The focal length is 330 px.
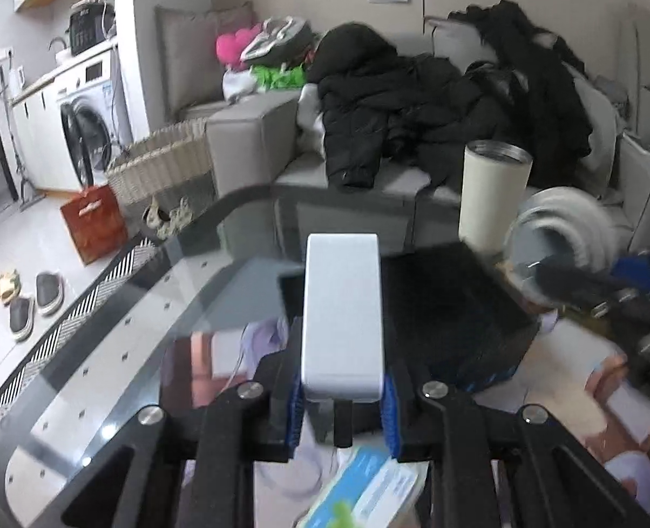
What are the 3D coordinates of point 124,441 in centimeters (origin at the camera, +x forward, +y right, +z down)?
(5.9, -4.7, 4.2)

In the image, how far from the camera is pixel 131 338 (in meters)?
0.323

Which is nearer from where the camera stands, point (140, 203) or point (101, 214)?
point (140, 203)

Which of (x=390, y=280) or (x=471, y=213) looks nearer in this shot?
(x=390, y=280)

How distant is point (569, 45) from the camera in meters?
0.856

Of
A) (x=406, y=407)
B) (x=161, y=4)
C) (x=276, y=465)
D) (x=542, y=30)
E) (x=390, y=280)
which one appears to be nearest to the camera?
(x=406, y=407)

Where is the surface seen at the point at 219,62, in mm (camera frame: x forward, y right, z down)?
(1168, -460, -838)

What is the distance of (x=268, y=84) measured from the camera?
3.521 ft

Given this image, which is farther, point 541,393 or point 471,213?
point 471,213

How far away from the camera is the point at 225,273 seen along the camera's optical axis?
1.372ft

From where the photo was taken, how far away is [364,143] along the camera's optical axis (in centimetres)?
77.8

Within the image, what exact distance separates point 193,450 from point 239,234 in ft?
1.490

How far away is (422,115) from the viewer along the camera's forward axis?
0.808 meters

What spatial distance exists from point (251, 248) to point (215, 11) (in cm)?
130.4

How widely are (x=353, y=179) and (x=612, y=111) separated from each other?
0.825 meters

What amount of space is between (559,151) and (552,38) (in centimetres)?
62.9

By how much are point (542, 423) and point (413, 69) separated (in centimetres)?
110.8

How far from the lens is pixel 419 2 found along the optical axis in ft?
3.281

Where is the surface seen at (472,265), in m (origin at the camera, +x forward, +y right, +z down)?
(0.281, 0.133, 0.003)

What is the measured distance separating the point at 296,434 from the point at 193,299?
0.331 m

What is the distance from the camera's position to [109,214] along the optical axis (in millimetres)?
1188

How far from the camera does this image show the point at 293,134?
3.039 ft

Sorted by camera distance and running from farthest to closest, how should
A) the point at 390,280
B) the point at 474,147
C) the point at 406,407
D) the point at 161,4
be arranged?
1. the point at 161,4
2. the point at 474,147
3. the point at 390,280
4. the point at 406,407
